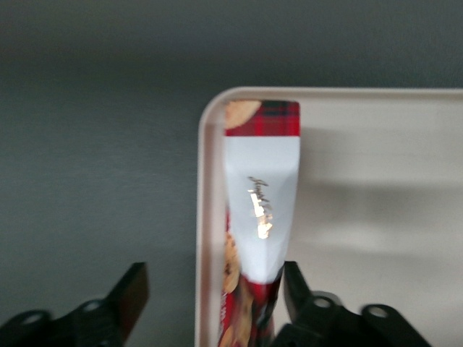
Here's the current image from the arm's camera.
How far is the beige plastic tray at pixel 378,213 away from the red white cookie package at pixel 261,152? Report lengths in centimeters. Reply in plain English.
A string stretched from the beige plastic tray at pixel 378,213 to the red white cookie package at pixel 261,152 would measure 13.5 cm.

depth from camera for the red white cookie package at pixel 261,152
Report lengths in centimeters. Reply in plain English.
The camera sees the red white cookie package at pixel 261,152 at a depth of 14.2 cm.

